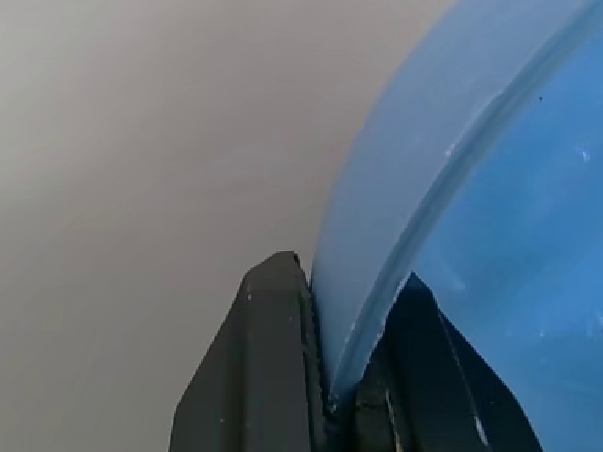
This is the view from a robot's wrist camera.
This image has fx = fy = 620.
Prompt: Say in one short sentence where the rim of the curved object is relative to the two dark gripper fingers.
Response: The rim is between the two dark gripper fingers.

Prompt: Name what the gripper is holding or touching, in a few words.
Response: the rim of a blue bowl-like object

Prompt: Say which is more distant from the camera: point column 258, row 272 or the blue bowl at column 577, row 190.
Response: blue bowl at column 577, row 190

Prompt: How far is point column 413, row 374 located from the blue bowl at column 577, row 190? (in m) A rough figure will do. Number only.
Response: 0.08

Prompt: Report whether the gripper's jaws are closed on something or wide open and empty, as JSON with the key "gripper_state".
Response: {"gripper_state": "closed on something"}

